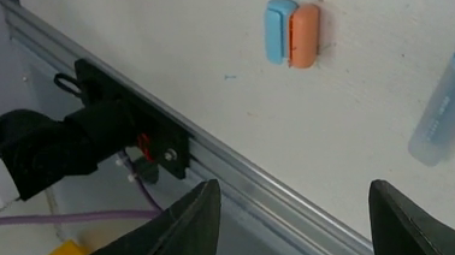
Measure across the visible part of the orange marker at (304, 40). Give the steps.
Real size ≈ 4.3 cm
Edge pixels: (304, 5), (304, 67)
Size in the image = 67 − 5 = 62 px
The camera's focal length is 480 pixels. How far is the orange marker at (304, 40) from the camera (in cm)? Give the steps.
Depth = focal length × real size / size in the image = 480 × 4.3 / 62 = 33.3 cm
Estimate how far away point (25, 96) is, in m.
0.775
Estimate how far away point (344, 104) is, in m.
0.347
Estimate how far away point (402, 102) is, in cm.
31.4
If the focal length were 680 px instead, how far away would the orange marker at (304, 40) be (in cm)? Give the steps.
Depth = focal length × real size / size in the image = 680 × 4.3 / 62 = 47.2 cm
